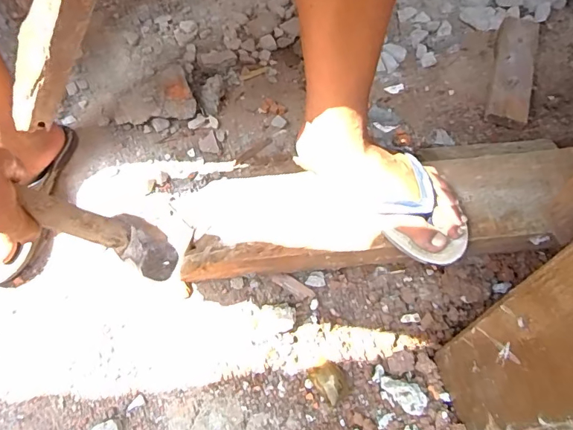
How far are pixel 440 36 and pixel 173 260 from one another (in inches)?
25.83

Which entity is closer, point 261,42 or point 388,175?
point 388,175

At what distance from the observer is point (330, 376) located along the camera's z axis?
0.499m

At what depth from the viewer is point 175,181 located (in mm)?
682

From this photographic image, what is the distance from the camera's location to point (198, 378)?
53.7 centimetres

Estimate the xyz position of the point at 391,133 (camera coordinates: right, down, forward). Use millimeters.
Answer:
(171, -132, 719)

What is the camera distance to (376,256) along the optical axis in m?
0.577

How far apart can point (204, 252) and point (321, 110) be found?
226mm

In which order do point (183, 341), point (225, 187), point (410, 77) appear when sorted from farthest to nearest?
point (410, 77)
point (225, 187)
point (183, 341)

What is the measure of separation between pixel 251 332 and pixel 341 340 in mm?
114

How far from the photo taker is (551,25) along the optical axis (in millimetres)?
832

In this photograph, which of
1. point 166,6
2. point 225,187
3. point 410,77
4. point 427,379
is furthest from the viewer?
point 166,6

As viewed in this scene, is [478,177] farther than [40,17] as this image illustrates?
Yes

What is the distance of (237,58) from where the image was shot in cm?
79.3

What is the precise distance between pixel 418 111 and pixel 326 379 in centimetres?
47.4

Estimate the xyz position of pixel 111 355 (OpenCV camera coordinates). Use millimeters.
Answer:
(-221, 178, 560)

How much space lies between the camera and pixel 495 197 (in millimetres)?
578

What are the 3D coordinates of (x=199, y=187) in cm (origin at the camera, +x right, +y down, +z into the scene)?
(-13.4, -4.3, 67.8)

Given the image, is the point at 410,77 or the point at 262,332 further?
the point at 410,77

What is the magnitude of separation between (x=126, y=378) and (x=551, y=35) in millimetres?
908

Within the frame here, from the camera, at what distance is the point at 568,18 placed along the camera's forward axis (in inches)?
32.99

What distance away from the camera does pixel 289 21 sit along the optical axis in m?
0.838

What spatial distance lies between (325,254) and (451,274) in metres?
0.178
